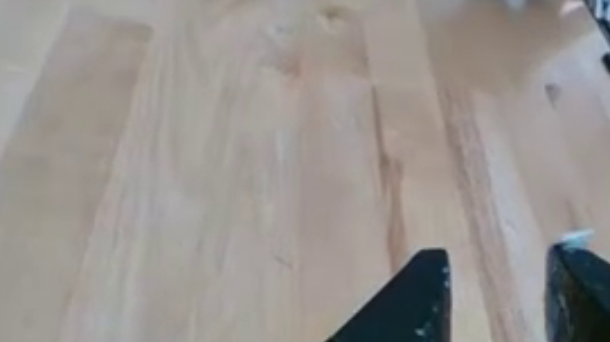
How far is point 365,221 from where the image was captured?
0.388 metres

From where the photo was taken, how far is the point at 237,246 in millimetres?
357

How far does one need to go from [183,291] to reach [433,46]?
29.9cm

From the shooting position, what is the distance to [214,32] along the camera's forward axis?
488mm

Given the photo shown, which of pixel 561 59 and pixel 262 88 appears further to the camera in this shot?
pixel 561 59

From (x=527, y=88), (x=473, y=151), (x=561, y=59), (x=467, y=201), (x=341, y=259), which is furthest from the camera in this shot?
(x=561, y=59)

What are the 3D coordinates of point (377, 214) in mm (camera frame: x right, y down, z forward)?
(40, 24, 395)

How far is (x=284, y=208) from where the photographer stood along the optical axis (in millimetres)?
383

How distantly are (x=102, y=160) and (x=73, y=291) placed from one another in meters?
0.081

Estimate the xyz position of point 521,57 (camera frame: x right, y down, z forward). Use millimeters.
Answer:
(174, -92, 567)

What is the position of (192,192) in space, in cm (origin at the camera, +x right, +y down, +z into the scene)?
(-5.4, 1.0, 37.6)

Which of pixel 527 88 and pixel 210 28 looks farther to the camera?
pixel 527 88

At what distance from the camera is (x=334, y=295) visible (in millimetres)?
347

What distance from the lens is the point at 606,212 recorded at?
443 millimetres

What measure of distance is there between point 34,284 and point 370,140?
0.663 feet

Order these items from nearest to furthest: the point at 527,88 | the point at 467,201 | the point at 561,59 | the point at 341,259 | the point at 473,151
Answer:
the point at 341,259 → the point at 467,201 → the point at 473,151 → the point at 527,88 → the point at 561,59

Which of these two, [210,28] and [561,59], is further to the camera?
[561,59]

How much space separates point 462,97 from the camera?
50.3 centimetres

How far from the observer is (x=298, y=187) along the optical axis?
15.58 inches

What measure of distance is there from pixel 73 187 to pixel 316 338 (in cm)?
13.5

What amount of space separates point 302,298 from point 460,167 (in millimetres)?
151

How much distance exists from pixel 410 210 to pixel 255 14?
0.648ft

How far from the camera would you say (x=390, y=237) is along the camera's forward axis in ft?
1.258
